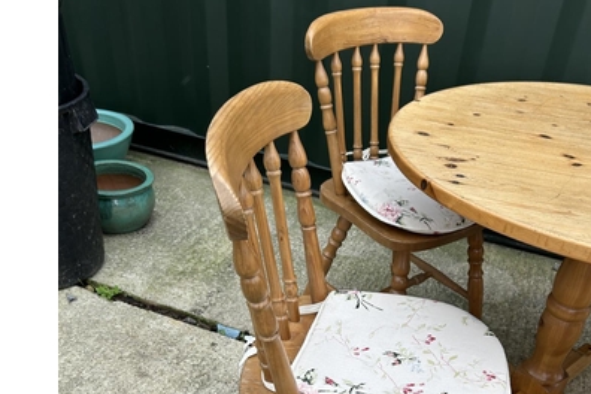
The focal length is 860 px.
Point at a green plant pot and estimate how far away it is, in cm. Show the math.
Pixel: (124, 194)
Endpoints: (120, 160), (129, 232)
Size in pixels = √((129 - 120)² + (232 - 160)²) = 73 px
Actual size ≈ 22.6 cm
Distance = focal length × actual size / size in pixels = 860 × 22.6 / 73 = 266.2 cm
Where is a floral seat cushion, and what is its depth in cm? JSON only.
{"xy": [403, 370], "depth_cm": 156.2}
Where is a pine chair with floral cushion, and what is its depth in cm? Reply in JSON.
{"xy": [345, 349], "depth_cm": 160.1}
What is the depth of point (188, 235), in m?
2.787
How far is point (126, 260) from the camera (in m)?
2.624
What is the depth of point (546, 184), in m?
1.574
